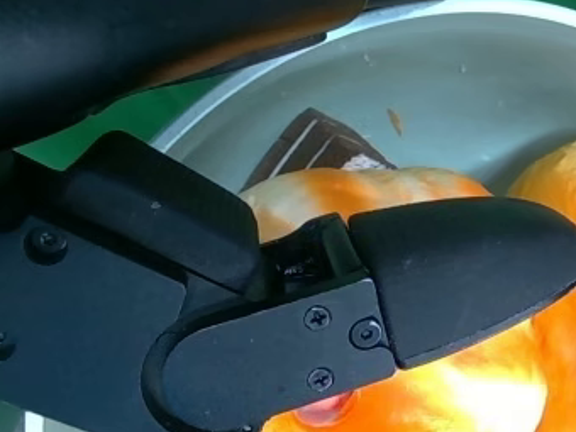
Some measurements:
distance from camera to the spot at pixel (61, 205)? Close to 10.0 cm.
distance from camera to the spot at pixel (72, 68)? Close to 7.4 cm.
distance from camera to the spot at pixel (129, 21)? Close to 7.5 cm.
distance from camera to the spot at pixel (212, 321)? Close to 10.7 cm.
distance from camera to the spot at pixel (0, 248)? Close to 9.5 cm.
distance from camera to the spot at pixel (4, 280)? Close to 9.7 cm.
